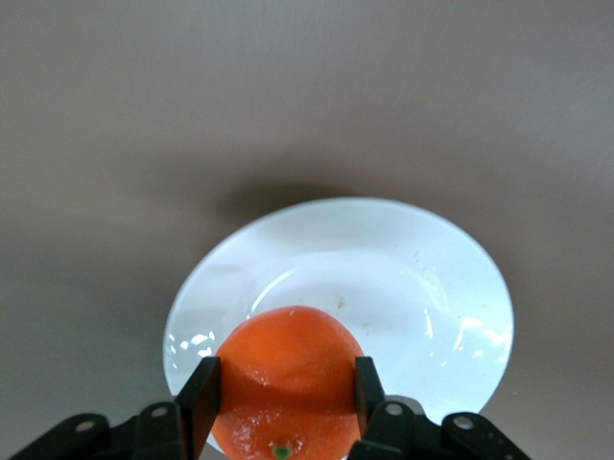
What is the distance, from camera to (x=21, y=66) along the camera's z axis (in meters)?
0.19

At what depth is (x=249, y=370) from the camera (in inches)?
6.01

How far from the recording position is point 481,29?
20.5cm

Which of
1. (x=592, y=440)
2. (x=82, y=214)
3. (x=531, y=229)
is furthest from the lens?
(x=592, y=440)

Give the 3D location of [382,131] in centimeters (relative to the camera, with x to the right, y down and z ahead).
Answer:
(4.3, -6.1, 22.2)

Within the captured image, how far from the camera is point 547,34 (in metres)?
0.21

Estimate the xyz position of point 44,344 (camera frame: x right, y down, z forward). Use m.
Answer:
(-0.185, 0.077, 0.257)

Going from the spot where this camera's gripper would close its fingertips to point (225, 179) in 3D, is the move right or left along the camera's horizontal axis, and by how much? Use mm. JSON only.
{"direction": "left", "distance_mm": 41}

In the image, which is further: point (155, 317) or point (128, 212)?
point (155, 317)

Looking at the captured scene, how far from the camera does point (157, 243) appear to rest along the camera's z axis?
0.24 meters

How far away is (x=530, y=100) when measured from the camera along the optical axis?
0.726 ft

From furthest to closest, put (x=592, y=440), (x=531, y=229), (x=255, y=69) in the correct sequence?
(x=592, y=440) > (x=531, y=229) > (x=255, y=69)

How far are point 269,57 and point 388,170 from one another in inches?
3.76

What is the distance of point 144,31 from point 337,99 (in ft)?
0.35

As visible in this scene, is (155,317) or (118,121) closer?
(118,121)

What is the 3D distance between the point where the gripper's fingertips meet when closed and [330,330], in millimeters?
27

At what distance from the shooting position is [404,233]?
0.767 ft

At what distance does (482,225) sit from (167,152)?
0.679 feet

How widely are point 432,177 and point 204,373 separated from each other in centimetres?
17.5

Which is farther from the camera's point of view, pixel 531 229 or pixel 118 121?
pixel 531 229

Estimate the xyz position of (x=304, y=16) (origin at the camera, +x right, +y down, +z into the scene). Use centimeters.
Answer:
(-0.3, -11.5, 19.5)

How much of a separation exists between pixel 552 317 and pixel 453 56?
21.2cm

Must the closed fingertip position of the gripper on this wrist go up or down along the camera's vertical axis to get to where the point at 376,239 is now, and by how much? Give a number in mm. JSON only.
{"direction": "up", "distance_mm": 59}

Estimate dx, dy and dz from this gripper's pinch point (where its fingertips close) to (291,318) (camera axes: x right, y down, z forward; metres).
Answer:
(0.002, -0.023, 0.006)

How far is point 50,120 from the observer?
20.3cm

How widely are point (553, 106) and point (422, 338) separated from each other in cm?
17.5

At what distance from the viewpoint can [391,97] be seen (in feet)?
0.70
